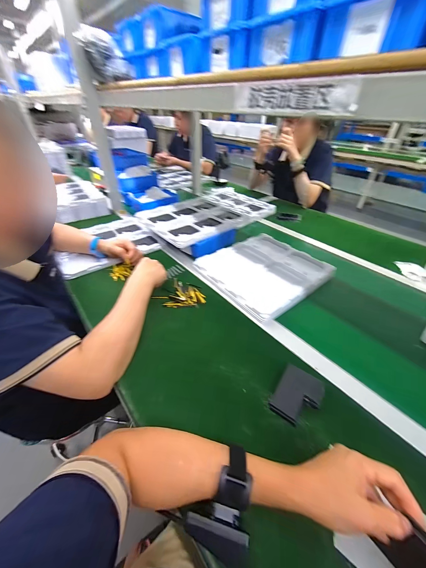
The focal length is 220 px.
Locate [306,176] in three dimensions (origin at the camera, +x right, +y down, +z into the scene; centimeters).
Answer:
(42.7, -49.3, 100.5)

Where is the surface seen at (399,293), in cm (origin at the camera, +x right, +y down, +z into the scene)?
(51.0, 2.6, 60.0)

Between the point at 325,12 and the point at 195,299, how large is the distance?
51.0 centimetres

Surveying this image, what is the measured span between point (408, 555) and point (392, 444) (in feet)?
0.441

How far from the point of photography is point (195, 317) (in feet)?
1.661

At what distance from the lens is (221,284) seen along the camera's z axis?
1.896ft

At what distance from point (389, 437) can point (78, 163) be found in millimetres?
2012

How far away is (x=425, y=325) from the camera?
1.689ft

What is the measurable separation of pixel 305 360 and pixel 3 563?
1.447 ft

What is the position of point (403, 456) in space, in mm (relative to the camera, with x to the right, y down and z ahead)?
(289, 261, 331)

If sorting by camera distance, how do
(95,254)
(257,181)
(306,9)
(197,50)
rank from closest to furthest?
1. (306,9)
2. (197,50)
3. (95,254)
4. (257,181)

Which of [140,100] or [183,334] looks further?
[140,100]

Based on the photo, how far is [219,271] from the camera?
0.613 metres

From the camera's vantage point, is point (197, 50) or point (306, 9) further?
point (197, 50)

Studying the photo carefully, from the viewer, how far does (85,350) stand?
1.149ft

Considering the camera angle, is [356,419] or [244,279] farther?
[244,279]

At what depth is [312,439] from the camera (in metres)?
0.327

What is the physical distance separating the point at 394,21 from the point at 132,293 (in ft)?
1.716

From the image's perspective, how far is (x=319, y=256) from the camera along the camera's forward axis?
0.779m

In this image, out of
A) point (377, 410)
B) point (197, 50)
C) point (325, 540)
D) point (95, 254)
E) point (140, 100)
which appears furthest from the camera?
point (140, 100)

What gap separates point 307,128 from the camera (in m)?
1.000

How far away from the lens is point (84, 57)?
0.650 meters

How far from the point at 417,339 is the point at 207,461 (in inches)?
21.34
